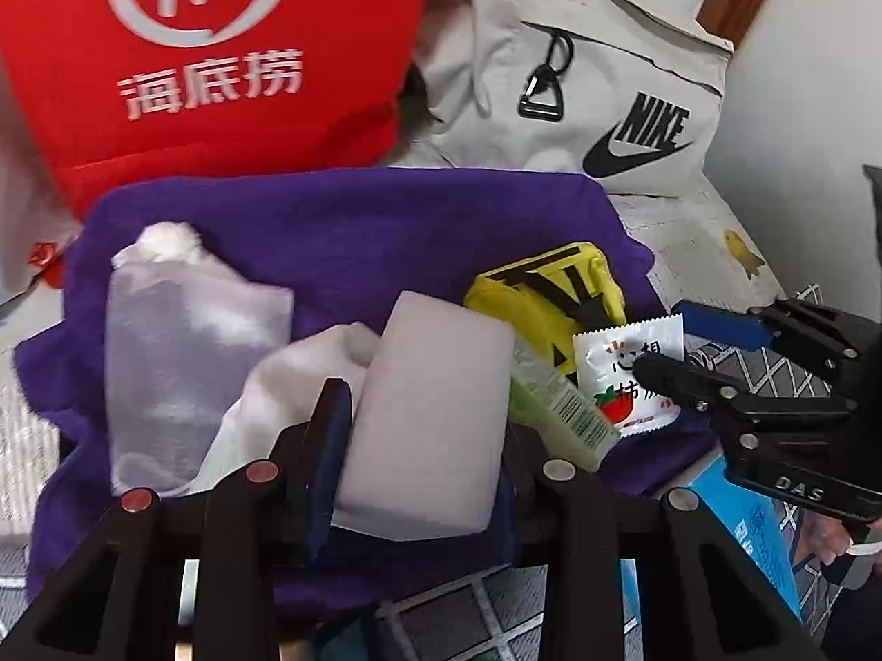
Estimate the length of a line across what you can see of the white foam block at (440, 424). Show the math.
Physical span ≈ 3.6 cm
Edges: (358, 406), (502, 439)
Span in the image = √((502 - 358)² + (439 - 406)²) = 148 px
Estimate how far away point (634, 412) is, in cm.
19.9
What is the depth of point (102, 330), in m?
0.15
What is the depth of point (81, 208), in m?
0.21
